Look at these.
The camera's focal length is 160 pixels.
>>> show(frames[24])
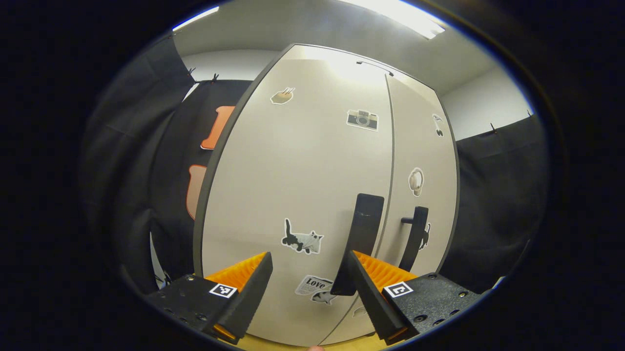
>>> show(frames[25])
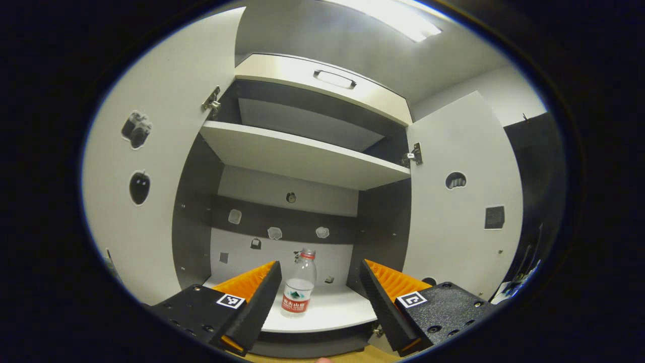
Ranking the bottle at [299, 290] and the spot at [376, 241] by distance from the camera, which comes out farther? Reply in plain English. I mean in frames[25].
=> The spot at [376, 241], by depth.
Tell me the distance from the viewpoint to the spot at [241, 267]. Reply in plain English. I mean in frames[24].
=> Estimated at 9.9 centimetres.
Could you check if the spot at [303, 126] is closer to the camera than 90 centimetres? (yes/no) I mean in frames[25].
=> Yes
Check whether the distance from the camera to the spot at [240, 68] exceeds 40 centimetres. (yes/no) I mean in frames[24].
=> Yes
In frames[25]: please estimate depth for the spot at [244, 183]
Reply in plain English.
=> Around 44.2 centimetres.
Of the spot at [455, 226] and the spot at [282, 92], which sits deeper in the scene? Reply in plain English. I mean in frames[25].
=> I'd go with the spot at [282, 92].
